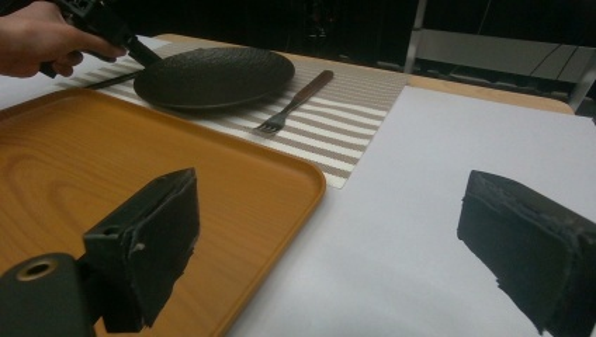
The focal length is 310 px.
- Depth reading at the fork? Answer in metres.
= 0.376
- what is distance between the wooden tray at (106, 162) and the spot at pixel (532, 68)
Answer in metres.
= 1.767
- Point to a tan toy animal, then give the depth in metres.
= can't see any tan toy animal
- Say the depth of the white sheet at (422, 211). Answer in metres.
= 0.238
- What's the depth to the spot at pixel (104, 40)? Answer in metres.
= 0.388
- Find the plate. Give the pixel, then the depth in metres.
= (211, 75), 0.439 meters
